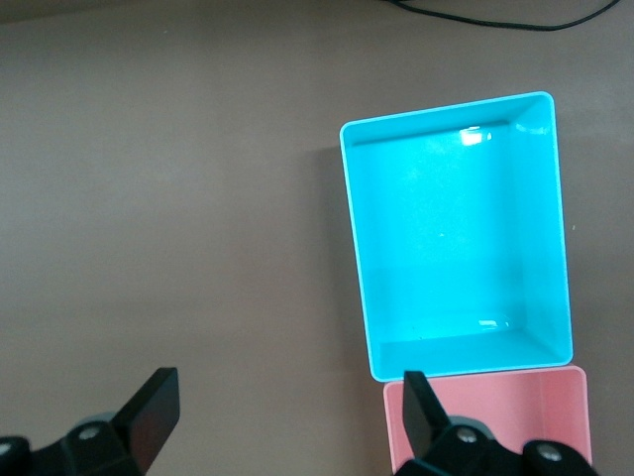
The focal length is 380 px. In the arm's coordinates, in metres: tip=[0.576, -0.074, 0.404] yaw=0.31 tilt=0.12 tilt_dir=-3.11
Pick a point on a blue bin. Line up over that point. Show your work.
Blue bin: at (359, 259)
Going straight down, the gripper lands at: (341, 256)
Error right in the picture ≈ 0.026 m
Error up in the picture ≈ 0.010 m
Picture right, in the arm's axes = (cos(yaw), sin(yaw)) = (cos(0.31), sin(0.31)) = (0.952, 0.305)
Picture up, in the arm's axes = (-sin(yaw), cos(yaw)) = (-0.305, 0.952)
Move = error right × picture right + error up × picture up = 0.026 × (0.952, 0.305) + 0.010 × (-0.305, 0.952) = (0.022, 0.017) m
Target = tip + move = (0.576, -0.074) + (0.022, 0.017) = (0.598, -0.057) m
Length of the move = √(0.022² + 0.017²) = 0.028 m
Lined up before the move (within 0.02 m)? 0.028 ≥ 0.02, so no
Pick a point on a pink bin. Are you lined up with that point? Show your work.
Pink bin: at (396, 436)
Going straight down, the gripper lands at: (341, 256)
Error right in the picture ≈ 0.077 m
Error up in the picture ≈ -0.245 m
Picture right, in the arm's axes = (cos(yaw), sin(yaw)) = (cos(0.31), sin(0.31)) = (0.952, 0.305)
Picture up, in the arm's axes = (-sin(yaw), cos(yaw)) = (-0.305, 0.952)
Move = error right × picture right + error up × picture up = 0.077 × (0.952, 0.305) + (-0.245) × (-0.305, 0.952) = (0.148, -0.210) m
Target = tip + move = (0.576, -0.074) + (0.148, -0.210) = (0.724, -0.284) m
Length of the move = √(0.148² + (-0.210)²) = 0.257 m
Lined up (within 0.02 m)? 0.257 ≥ 0.02, so no
